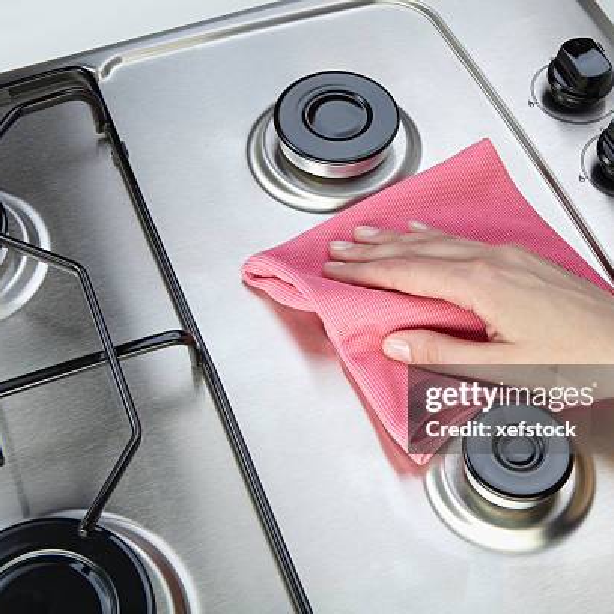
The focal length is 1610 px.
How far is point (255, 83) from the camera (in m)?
0.914
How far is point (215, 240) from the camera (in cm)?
85.4
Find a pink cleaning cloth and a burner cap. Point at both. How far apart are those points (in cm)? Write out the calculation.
Pink cleaning cloth: at (384, 312), depth: about 79.7 cm
Burner cap: at (336, 124), depth: about 88.1 cm
Difference in the image plane: about 10.5 cm
Depth difference = 88.1 - 79.7 = 8.4 cm
Straight-line distance = sqrt(difference in the image plane^2 + depth difference^2) = sqrt(10.5^2 + 8.4^2) = 13.4 cm
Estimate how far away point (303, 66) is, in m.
0.922
